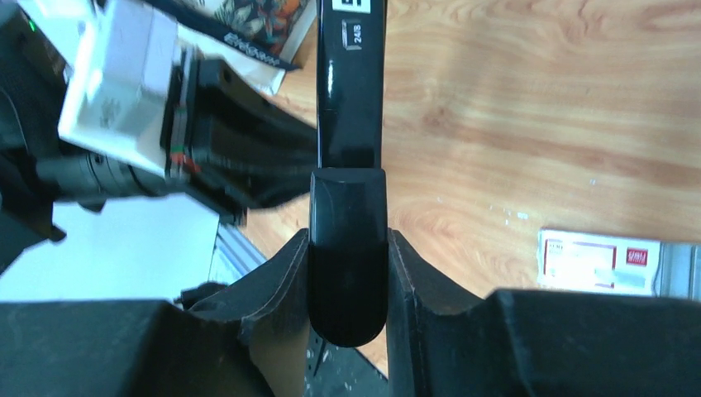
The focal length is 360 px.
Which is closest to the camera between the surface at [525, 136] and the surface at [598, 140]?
The surface at [598, 140]
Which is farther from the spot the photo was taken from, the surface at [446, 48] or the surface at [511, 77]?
The surface at [446, 48]
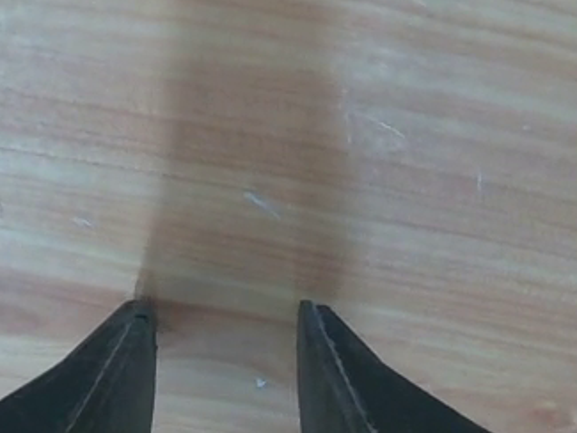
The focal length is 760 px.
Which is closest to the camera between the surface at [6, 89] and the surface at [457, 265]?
The surface at [6, 89]
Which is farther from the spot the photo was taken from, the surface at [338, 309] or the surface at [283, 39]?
The surface at [338, 309]
